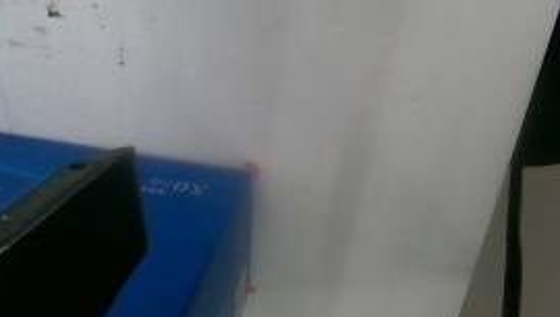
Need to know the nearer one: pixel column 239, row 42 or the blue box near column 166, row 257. the blue box near column 166, row 257
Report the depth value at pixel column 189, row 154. ~28 centimetres
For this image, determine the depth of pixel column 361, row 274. ~29 centimetres
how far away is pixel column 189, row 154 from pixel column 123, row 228 ~19 centimetres
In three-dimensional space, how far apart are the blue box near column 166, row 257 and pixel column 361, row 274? ~14 centimetres
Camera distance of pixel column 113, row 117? ~27 centimetres
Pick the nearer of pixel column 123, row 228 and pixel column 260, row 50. pixel column 123, row 228
